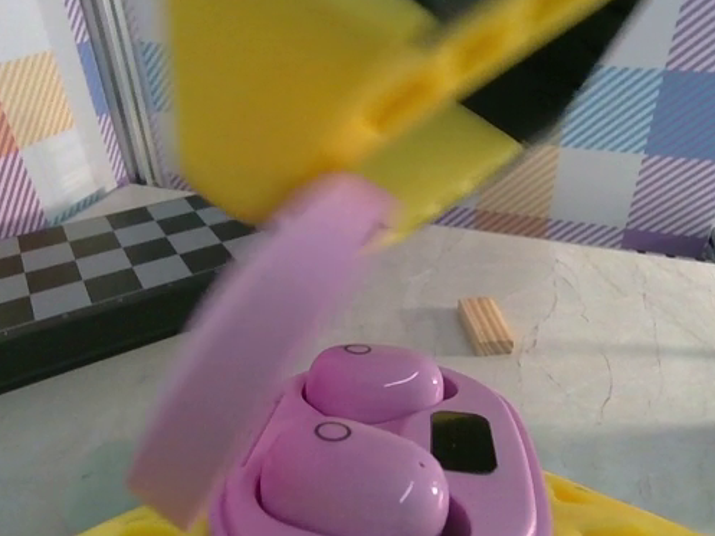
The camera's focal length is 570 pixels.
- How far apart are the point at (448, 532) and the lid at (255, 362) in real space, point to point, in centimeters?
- around 3.0 centimeters
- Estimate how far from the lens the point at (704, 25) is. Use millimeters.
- around 529 millimeters
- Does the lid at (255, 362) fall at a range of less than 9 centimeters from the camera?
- yes
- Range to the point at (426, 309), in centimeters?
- around 49.4 centimeters
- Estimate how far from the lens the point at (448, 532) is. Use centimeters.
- around 6.1 centimeters
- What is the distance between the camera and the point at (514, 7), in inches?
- around 2.4 inches
